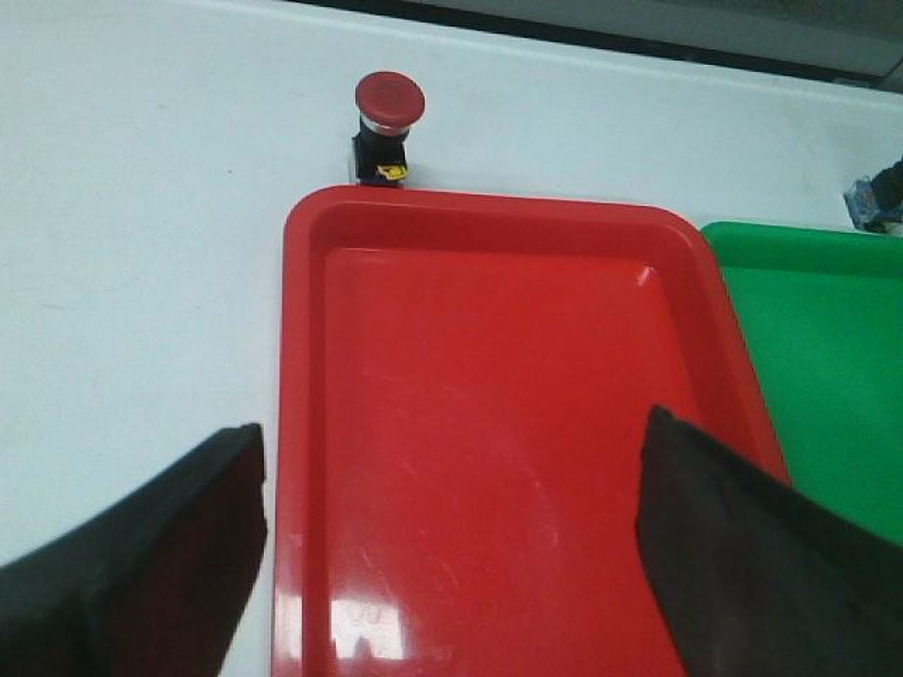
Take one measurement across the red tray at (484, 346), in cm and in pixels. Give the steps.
Actual size ≈ 26.1 cm
Opposite edges: (281, 431), (775, 443)
Size in the image = sqrt((775 - 281)^2 + (443 - 431)^2) = 494 px
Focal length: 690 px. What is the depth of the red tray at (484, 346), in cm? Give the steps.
Depth = focal length * actual size / size in the image = 690 * 26.1 / 494 = 36.5 cm
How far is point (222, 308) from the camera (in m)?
0.374
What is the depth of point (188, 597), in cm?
8.6
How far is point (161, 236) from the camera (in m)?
0.388
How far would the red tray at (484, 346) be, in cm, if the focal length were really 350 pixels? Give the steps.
Depth = focal length * actual size / size in the image = 350 * 26.1 / 494 = 18.5 cm
